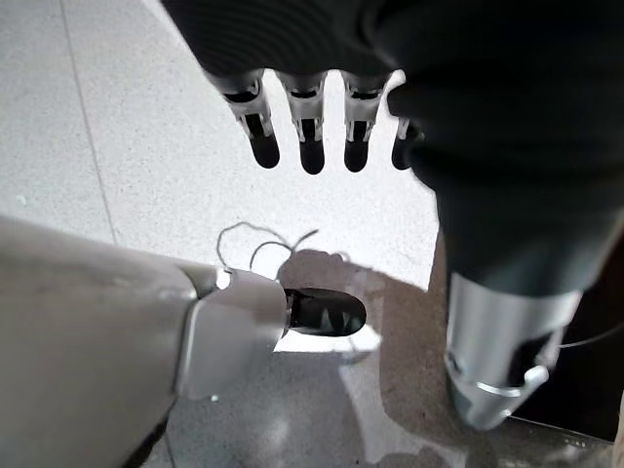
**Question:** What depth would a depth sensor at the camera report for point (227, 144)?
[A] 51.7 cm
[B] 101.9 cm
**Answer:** A

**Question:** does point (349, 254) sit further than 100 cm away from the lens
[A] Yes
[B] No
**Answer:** B

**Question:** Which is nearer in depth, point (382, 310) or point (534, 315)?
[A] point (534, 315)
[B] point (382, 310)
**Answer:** A

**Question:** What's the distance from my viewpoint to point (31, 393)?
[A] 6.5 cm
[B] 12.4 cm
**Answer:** A

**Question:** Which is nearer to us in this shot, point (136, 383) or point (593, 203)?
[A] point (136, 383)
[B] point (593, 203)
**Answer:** B

